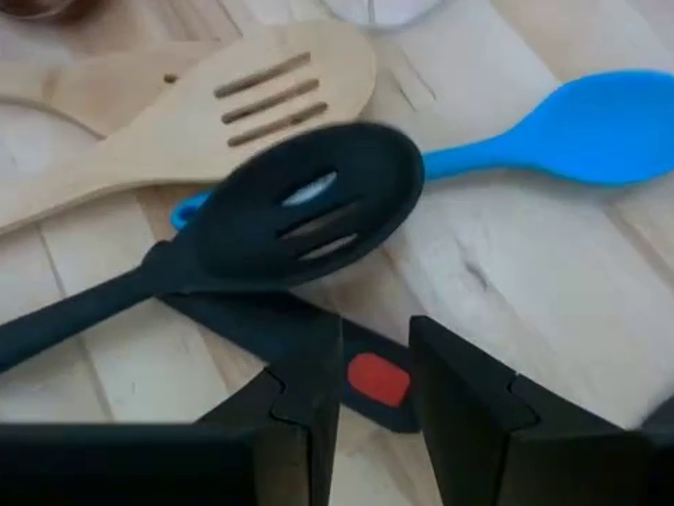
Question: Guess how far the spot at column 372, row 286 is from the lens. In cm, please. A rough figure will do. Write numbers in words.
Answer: Seventeen centimetres

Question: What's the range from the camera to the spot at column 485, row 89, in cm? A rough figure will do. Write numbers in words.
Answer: Nineteen centimetres

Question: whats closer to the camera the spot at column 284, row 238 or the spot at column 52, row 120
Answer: The spot at column 284, row 238

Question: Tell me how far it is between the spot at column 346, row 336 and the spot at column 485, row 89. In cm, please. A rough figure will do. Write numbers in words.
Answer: Twelve centimetres

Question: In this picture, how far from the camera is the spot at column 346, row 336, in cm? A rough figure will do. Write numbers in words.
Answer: Fifteen centimetres

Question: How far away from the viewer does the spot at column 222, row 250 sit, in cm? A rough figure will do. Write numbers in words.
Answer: Sixteen centimetres

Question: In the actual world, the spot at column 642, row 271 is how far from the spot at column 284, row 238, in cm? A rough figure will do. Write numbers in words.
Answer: Thirteen centimetres

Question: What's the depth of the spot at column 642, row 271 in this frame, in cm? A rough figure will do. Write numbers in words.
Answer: Sixteen centimetres

